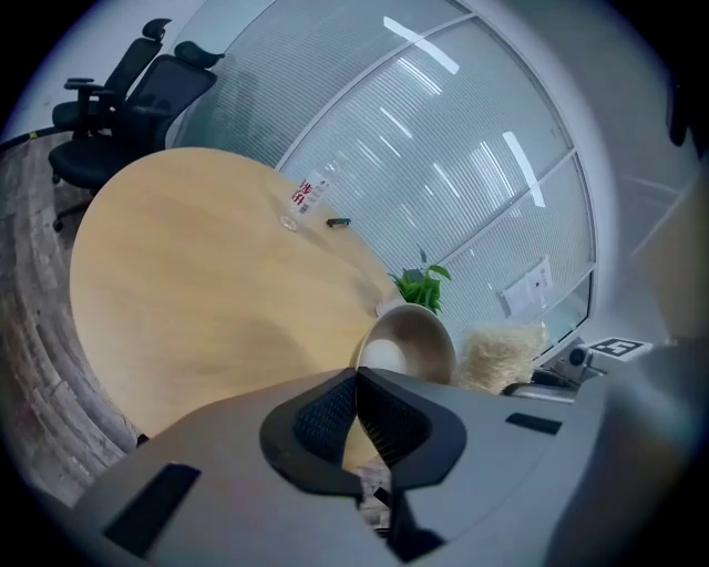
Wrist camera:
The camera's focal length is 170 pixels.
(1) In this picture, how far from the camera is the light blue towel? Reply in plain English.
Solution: I don't see a light blue towel.
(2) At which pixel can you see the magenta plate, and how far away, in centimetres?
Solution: I don't see any magenta plate in this image.
